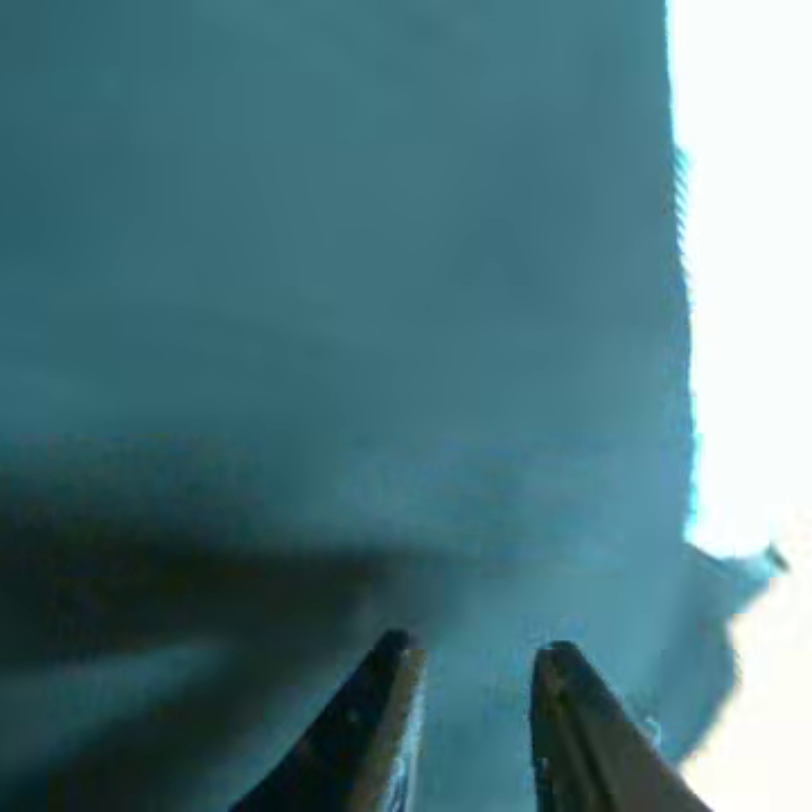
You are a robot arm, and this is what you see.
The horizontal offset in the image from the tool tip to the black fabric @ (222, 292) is 27mm to the left.
